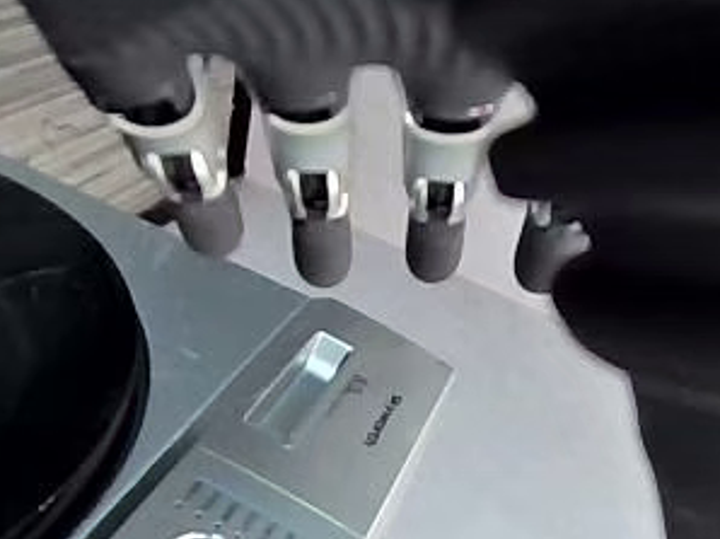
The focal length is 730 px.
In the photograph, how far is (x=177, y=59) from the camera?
107 millimetres

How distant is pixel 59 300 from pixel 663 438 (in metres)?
0.44

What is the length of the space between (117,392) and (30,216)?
170 mm

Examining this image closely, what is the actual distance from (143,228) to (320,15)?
0.47 m

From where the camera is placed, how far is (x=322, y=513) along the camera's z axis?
1.253 feet

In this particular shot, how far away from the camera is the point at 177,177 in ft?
0.53

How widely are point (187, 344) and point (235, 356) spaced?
3.1 centimetres

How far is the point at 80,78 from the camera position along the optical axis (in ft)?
0.39

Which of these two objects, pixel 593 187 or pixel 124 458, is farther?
pixel 124 458

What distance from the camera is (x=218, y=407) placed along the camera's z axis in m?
0.42

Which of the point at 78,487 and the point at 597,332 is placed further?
the point at 78,487

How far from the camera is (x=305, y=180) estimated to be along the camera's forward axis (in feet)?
0.56

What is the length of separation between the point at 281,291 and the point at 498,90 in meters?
0.41

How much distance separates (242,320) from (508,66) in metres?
0.42

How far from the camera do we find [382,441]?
1.419ft

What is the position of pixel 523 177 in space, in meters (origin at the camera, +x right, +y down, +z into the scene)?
(0.017, -0.009, 0.075)

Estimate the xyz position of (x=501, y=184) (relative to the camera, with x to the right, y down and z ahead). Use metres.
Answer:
(0.015, -0.009, 0.080)

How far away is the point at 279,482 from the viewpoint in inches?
15.37

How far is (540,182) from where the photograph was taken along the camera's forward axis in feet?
0.24

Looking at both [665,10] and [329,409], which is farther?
[329,409]

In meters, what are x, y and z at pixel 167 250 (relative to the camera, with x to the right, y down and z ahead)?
(-0.133, -0.011, 0.525)
